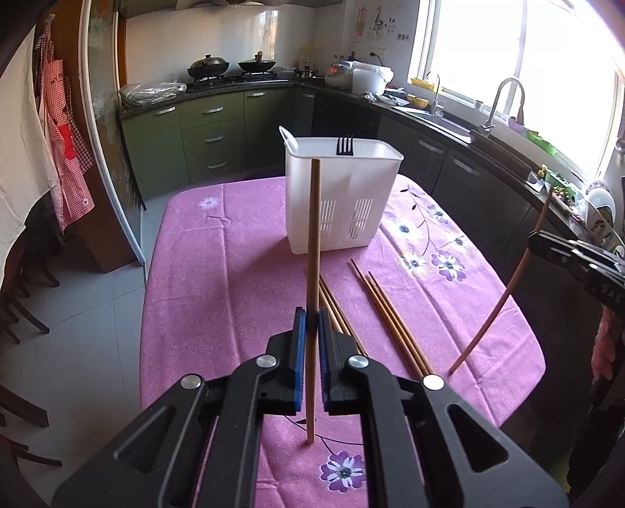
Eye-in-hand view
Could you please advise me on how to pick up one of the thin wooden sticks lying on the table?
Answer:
Grip it gently near its middle so that it stays balanced and doesn't roll away.
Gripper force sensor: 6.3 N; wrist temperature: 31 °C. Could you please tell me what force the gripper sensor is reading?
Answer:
6.3 N
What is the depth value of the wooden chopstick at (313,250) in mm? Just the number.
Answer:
136
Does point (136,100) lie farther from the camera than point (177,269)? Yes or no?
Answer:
Yes
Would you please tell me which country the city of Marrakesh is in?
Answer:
Marrakesh is in Morocco.
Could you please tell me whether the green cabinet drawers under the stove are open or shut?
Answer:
The green cabinet drawers are shut.
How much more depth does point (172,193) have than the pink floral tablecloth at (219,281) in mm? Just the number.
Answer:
1284
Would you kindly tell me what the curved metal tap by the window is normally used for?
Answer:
It is normally used to supply water at the sink for washing and rinsing.
